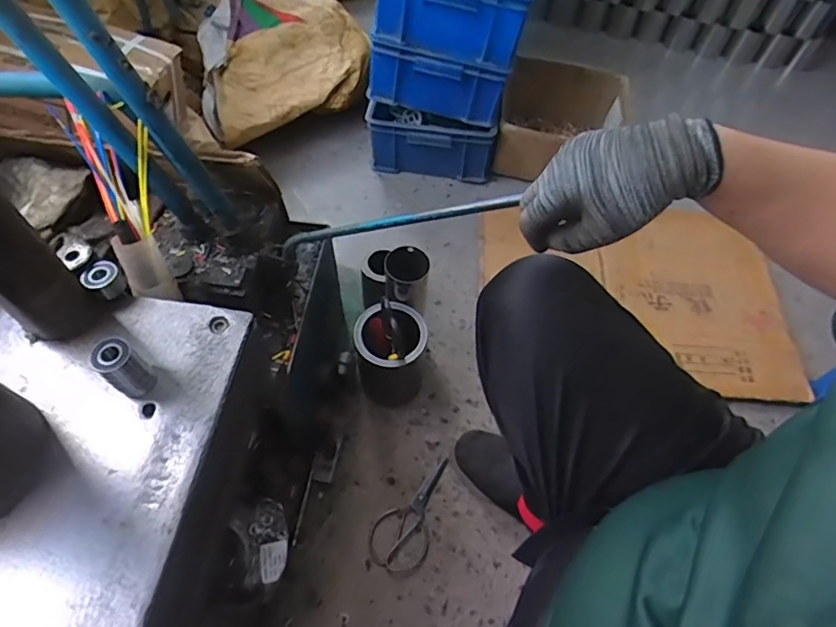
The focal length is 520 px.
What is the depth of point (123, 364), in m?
0.46
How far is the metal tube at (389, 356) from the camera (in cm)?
91.3
